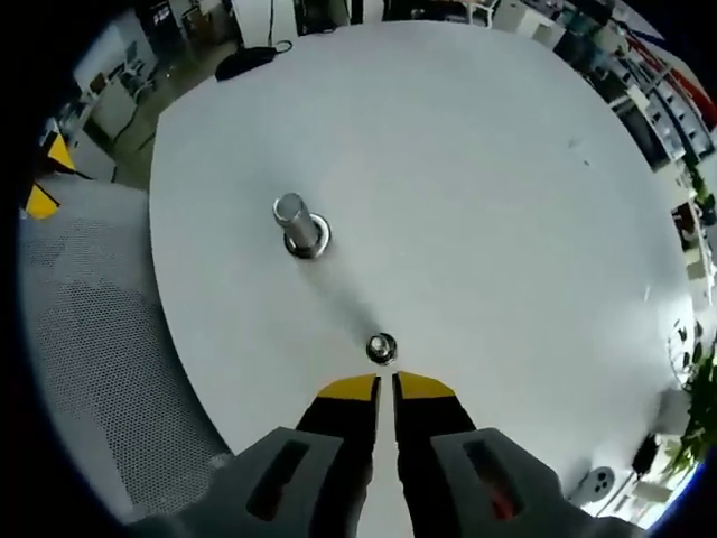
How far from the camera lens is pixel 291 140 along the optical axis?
206 millimetres

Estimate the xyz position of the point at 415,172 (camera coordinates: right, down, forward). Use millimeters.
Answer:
(37, -90, 204)

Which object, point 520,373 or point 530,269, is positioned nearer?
point 520,373

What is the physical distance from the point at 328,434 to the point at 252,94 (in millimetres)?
367

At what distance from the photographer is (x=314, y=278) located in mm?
179

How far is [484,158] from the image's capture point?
0.21 m

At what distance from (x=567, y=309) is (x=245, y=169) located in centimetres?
36.1

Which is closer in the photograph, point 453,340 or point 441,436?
point 441,436

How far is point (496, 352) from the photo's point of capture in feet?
0.57

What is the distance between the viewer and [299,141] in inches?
8.12

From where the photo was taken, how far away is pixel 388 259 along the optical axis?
18.5cm

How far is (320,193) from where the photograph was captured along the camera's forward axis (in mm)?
195

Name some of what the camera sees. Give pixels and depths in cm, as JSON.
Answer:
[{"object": "washer", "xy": [381, 349], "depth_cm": 16.8}, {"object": "bench", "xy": [504, 202], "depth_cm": 20.5}, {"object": "threaded stud", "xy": [295, 221], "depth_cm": 12.5}]

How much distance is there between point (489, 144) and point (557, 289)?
0.18 metres

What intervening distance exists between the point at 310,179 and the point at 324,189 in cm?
1.8

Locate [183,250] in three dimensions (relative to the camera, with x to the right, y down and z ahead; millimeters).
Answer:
(-190, -19, 177)

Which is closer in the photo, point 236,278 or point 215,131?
point 236,278

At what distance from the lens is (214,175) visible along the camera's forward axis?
0.640ft
